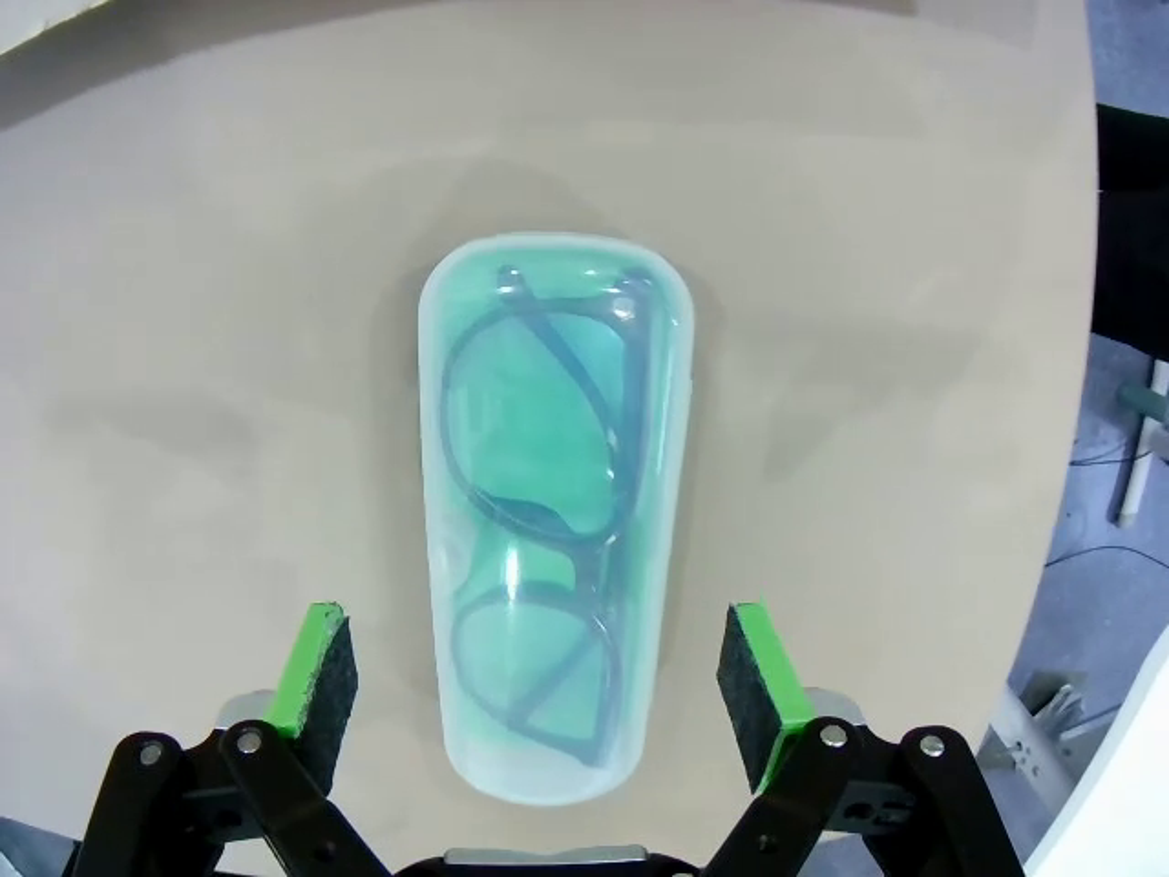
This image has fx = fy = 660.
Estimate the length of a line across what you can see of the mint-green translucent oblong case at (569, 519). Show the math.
Actual size ≈ 6.2 cm
Edges: (426, 519), (673, 519)
Apparent size = 673 - 426 = 247 px
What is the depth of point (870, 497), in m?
0.188
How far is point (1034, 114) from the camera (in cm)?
14.5
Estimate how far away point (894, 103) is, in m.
0.144
